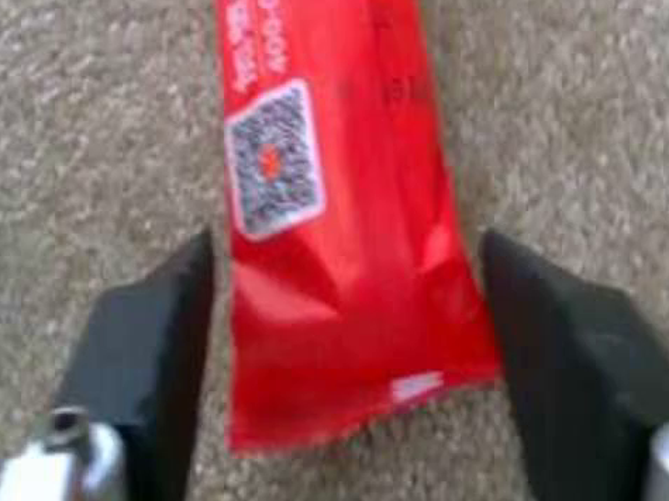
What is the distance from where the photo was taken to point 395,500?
127mm

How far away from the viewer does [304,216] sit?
0.113 meters

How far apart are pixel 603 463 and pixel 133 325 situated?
0.065 meters

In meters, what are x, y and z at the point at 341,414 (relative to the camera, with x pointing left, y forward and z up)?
(-0.001, 0.115, -0.021)

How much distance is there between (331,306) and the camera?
114mm

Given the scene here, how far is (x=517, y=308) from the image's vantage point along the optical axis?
0.111 metres

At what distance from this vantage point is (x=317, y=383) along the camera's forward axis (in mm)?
114

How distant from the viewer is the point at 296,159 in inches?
4.51

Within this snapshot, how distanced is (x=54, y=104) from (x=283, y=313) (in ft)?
0.267

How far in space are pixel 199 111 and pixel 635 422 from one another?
4.15 inches

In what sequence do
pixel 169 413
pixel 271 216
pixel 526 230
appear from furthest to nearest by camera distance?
pixel 526 230, pixel 271 216, pixel 169 413

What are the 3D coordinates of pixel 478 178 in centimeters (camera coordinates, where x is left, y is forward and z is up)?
(-2.9, 14.4, 1.1)

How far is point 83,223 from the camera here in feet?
0.490

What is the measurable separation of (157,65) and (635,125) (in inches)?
4.13

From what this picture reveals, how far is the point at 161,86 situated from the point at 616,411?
113mm

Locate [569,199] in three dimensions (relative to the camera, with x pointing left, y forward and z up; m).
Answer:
(-0.047, 0.140, 0.008)

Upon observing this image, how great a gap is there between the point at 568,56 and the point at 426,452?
0.232 ft

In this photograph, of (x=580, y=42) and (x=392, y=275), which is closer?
(x=392, y=275)

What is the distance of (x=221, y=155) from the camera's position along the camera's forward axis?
0.150m

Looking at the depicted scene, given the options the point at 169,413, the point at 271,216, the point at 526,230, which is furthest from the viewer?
the point at 526,230

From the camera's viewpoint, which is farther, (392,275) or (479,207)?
(479,207)

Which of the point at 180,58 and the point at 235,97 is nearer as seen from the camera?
the point at 235,97

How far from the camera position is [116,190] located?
0.495ft
